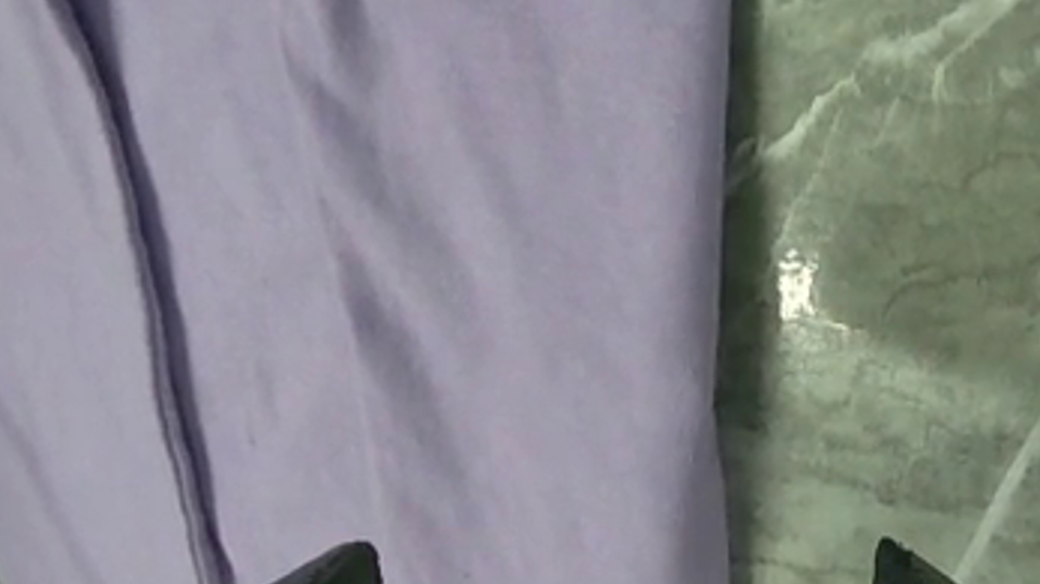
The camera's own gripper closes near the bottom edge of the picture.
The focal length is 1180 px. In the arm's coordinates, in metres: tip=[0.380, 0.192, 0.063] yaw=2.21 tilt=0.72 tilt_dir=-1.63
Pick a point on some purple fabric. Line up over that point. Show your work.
Purple fabric: pixel (274, 49)
Spot straight below the gripper: (802, 434)
Gap right in the picture: about -0.104 m
Gap up in the picture: about 0.053 m
Picture right, in the arm's axes = (cos(yaw), sin(yaw)) = (cos(2.21), sin(2.21)) = (-0.597, 0.803)
Picture up, in the arm's axes = (-sin(yaw), cos(yaw)) = (-0.803, -0.597)
Move = gap right * picture right + gap up * picture up = -0.104 * (-0.597, 0.803) + 0.053 * (-0.803, -0.597) = (0.020, -0.115) m
New position = tip + move = (0.380, 0.192) + (0.020, -0.115) = (0.400, 0.077) m
Length of the move = sqrt(0.020^2 + (-0.115)^2) = 0.117 m
Already lined up (within 0.02 m)? 0.117 >= 0.02, so no
